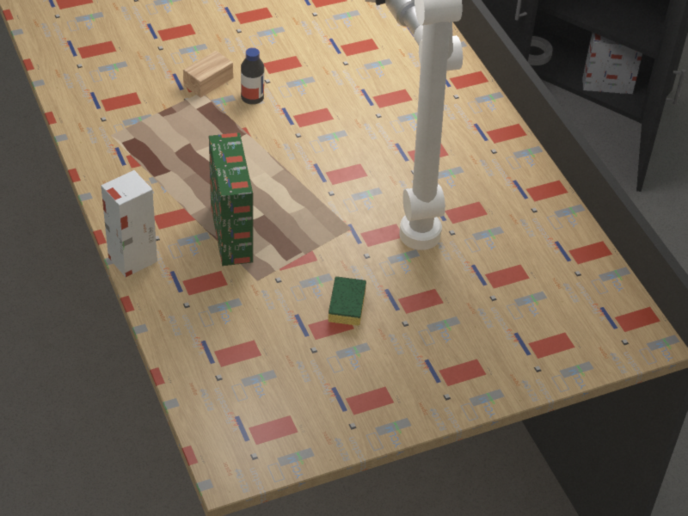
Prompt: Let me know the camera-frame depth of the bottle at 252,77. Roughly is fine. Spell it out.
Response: three hundred twenty-one centimetres

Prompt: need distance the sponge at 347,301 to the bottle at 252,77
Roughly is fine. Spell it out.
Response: sixty-three centimetres

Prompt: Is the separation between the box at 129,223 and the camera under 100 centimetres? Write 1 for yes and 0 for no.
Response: 0

